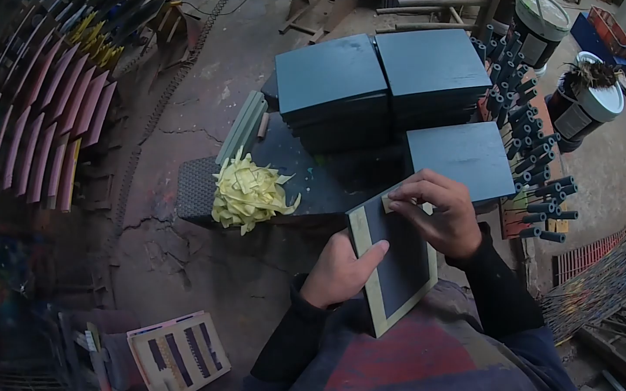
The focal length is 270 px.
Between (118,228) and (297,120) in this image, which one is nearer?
(297,120)

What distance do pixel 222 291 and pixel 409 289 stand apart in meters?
1.552

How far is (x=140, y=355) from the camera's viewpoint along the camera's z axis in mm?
990

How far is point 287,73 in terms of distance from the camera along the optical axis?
0.500 m

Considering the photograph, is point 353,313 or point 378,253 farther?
point 353,313

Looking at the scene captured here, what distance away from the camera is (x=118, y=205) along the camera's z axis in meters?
2.066

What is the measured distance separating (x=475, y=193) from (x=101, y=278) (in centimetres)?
290.4

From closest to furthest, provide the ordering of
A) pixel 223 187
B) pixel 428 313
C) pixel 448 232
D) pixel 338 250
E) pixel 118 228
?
pixel 448 232 → pixel 338 250 → pixel 428 313 → pixel 223 187 → pixel 118 228

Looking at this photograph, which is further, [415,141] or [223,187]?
[223,187]

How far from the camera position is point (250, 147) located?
774mm

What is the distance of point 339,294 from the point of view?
0.926 ft

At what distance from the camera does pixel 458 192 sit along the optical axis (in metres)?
0.252

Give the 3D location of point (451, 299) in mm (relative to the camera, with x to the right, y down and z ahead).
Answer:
(272, 211, 450)

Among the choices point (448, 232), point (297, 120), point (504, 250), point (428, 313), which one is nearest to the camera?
point (448, 232)

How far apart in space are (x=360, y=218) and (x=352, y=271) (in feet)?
0.195

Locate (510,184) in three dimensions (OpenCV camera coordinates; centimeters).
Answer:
(37.9, -1.5, 41.3)

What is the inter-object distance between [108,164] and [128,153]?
32.8 cm

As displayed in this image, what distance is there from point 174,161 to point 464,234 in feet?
7.272

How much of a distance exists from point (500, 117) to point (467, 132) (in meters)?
0.159

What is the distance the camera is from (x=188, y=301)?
174.2 centimetres

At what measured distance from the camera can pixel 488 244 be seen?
0.271 metres

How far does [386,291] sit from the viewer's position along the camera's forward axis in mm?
333

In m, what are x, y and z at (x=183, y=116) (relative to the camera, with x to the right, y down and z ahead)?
(-1.167, -0.694, 2.119)
